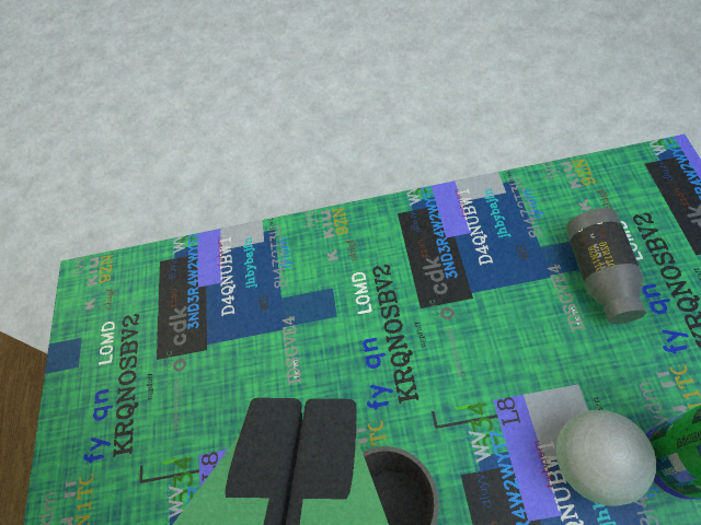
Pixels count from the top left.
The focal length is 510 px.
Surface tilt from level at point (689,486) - 90°
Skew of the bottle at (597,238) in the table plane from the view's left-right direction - 85°
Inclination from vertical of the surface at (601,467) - 60°
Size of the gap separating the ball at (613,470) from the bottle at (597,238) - 83 mm
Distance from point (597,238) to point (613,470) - 197 mm
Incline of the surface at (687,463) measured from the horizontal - 90°
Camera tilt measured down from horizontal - 61°
